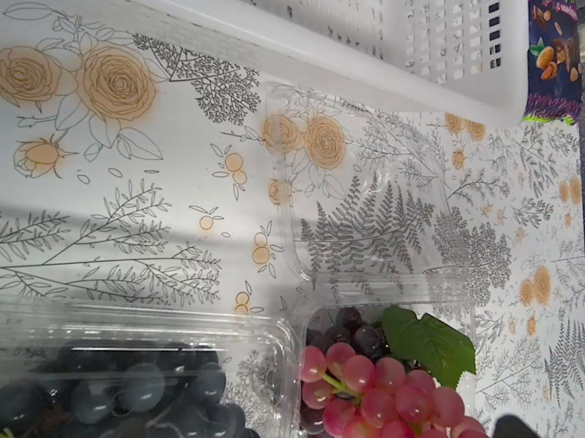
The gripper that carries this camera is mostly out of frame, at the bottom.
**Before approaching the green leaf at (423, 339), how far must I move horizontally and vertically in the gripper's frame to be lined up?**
right by 0.075 meters / down by 0.108 meters

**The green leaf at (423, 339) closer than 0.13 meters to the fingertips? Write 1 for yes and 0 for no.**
0

